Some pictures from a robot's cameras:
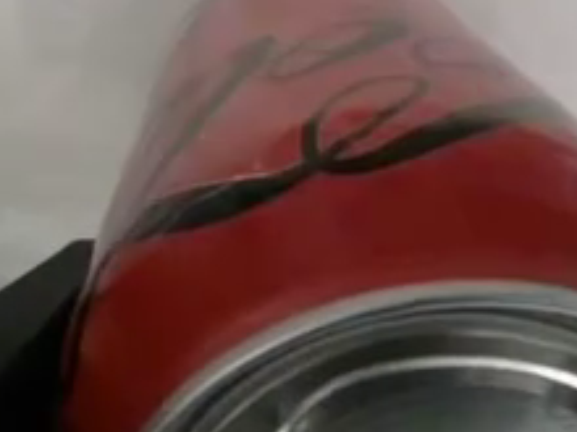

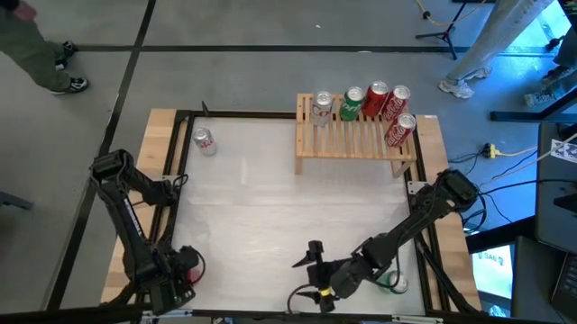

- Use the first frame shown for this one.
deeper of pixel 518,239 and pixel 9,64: pixel 9,64
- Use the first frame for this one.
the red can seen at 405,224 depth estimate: 68 mm
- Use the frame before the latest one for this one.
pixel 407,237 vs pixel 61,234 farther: pixel 61,234
